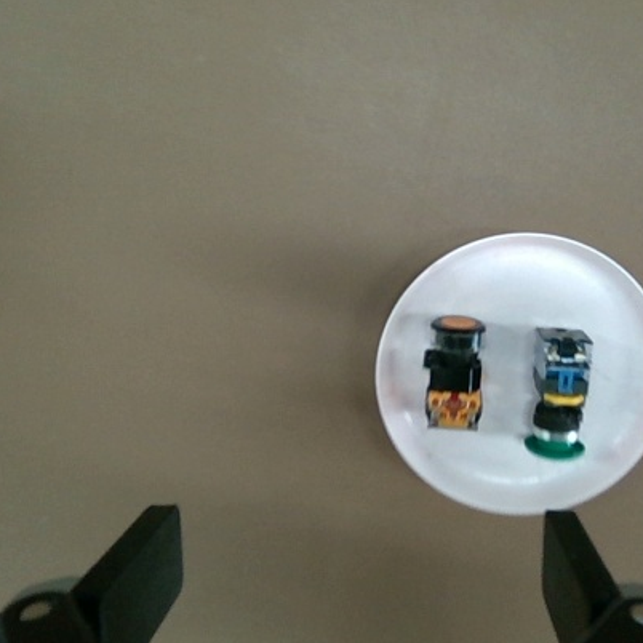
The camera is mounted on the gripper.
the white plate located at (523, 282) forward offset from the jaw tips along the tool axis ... 23.3 cm
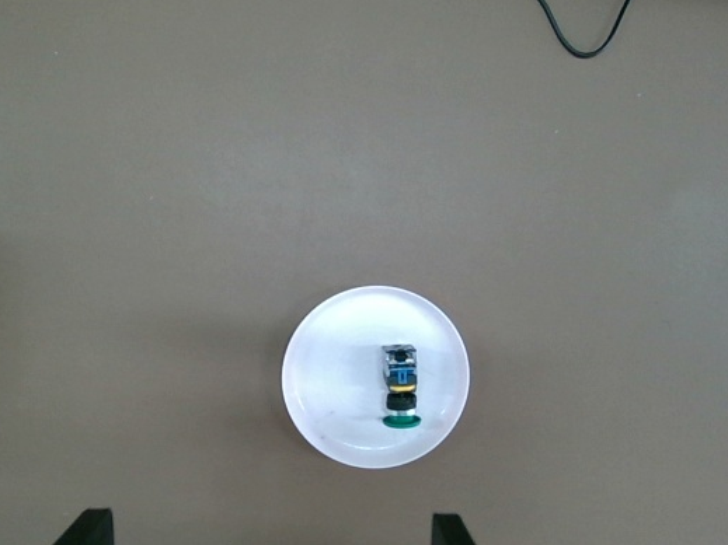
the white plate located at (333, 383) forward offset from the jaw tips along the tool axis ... 38.5 cm
